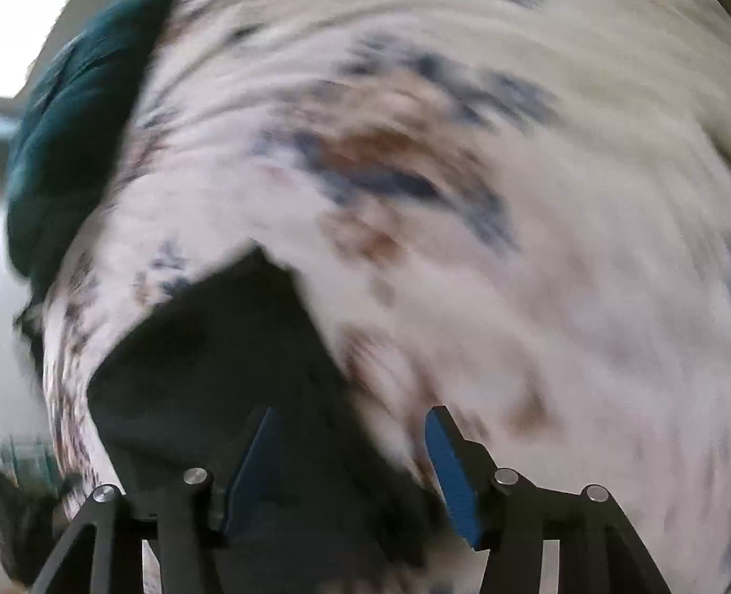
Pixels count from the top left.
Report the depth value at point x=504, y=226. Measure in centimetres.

17.0 centimeters

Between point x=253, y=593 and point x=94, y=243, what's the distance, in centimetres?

61.8 centimeters

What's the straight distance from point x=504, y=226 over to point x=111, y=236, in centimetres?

56.0 centimeters

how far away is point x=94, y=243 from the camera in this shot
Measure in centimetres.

44.6 centimeters

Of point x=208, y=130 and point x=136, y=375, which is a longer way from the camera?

Point x=208, y=130

